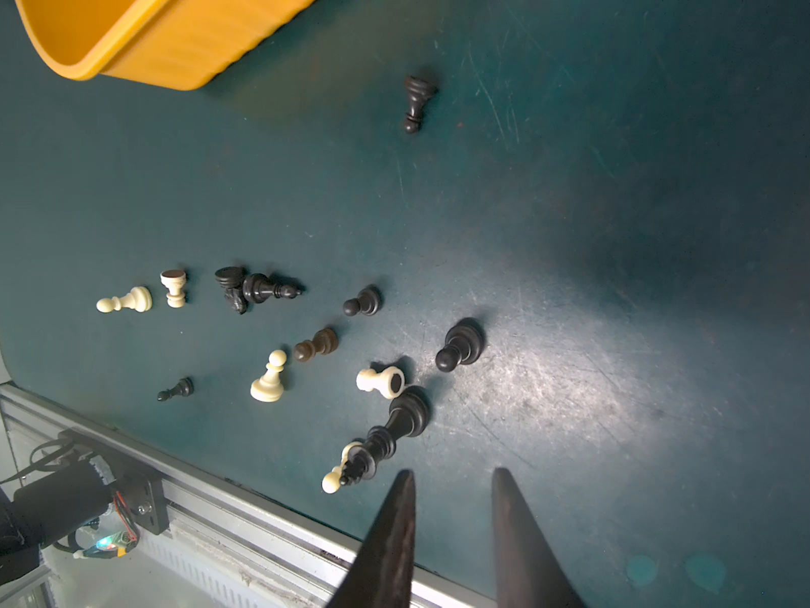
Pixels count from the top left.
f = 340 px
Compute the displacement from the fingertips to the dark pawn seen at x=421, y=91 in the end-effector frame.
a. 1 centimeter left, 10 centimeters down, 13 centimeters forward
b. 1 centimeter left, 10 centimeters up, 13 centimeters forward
b

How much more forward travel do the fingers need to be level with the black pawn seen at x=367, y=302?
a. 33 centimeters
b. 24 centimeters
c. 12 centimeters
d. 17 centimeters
c

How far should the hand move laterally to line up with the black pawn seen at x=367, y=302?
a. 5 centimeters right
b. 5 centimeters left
b

